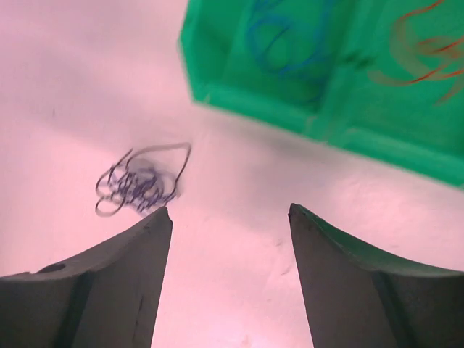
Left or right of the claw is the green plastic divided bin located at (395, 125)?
right
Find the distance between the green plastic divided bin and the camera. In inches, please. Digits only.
9.1
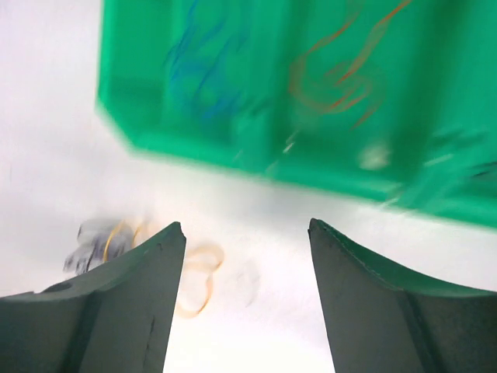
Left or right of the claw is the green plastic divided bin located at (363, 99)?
right
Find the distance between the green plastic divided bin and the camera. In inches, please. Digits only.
9.5
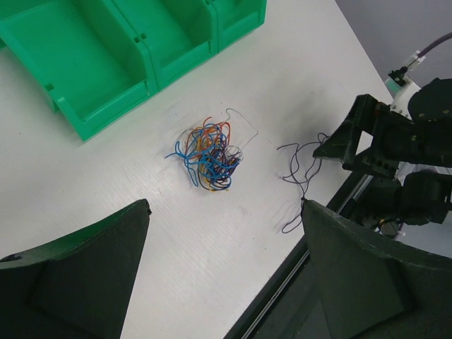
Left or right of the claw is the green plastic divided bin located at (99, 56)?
left
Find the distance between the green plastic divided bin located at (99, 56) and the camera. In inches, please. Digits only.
14.7
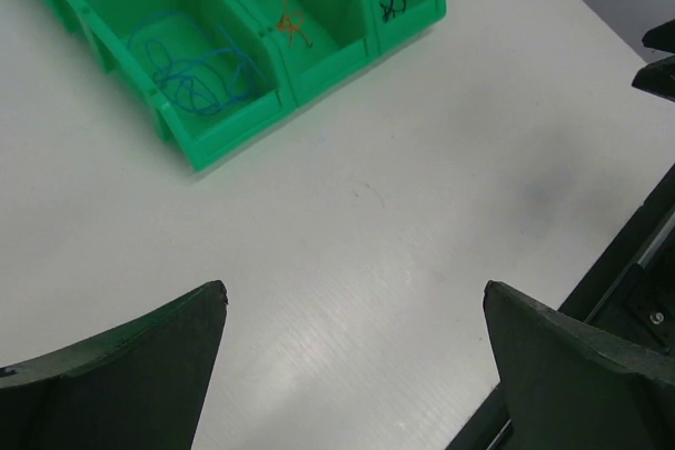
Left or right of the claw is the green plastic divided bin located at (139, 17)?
left
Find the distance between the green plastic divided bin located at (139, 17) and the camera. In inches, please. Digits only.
16.9
